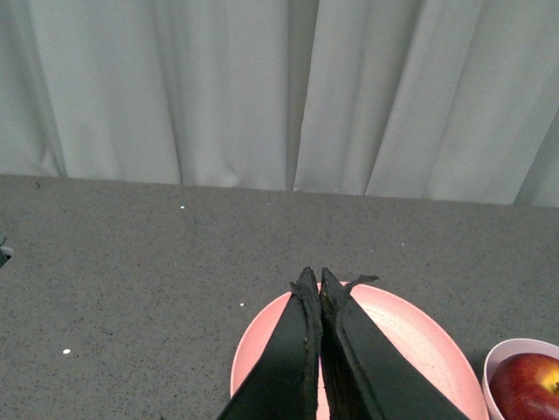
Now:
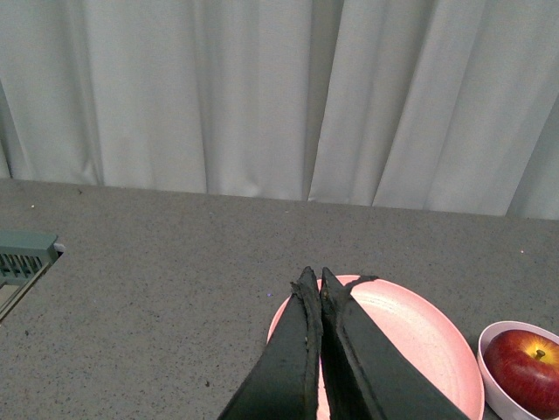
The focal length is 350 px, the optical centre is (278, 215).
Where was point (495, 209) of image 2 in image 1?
[503, 196]
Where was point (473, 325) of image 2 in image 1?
[477, 337]
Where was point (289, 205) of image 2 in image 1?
[272, 196]
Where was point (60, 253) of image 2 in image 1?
[8, 257]
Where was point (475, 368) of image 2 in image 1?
[479, 398]
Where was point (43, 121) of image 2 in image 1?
out of view
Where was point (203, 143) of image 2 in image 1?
[173, 128]
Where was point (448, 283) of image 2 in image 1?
[449, 286]
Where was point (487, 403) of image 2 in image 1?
out of view
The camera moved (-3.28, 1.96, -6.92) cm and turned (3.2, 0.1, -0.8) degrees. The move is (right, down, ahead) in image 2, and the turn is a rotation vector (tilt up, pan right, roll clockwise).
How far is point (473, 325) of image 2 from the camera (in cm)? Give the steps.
Match in image 1: (477, 337)
Lens distortion: small
With the camera's turn undone = (477, 337) rotated by (-3.2, -0.1, 0.8) degrees = (479, 362)
Parallax in y = 362 - 325 = 37 px
Pixels from centre = 362 - 215 = 147 px
Depth = (focal length * move down - pixels from centre * move ahead) / parallax = (350 * 1.96 - 147 * (-6.92)) / 37 = (686 - (-1017.24)) / 37 = 1703.24 / 37 = 46.0 cm
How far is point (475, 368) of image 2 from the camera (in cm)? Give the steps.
Match in image 1: (479, 398)
Lens distortion: small
With the camera's turn undone = (479, 398) rotated by (-3.2, -0.1, 0.8) degrees = (482, 426)
Parallax in y = 426 - 368 = 58 px
Pixels from centre = 426 - 215 = 211 px
Depth = (focal length * move down - pixels from centre * move ahead) / parallax = (350 * 1.96 - 211 * (-6.92)) / 58 = (686 - (-1460.12)) / 58 = 2146.12 / 58 = 37.0 cm
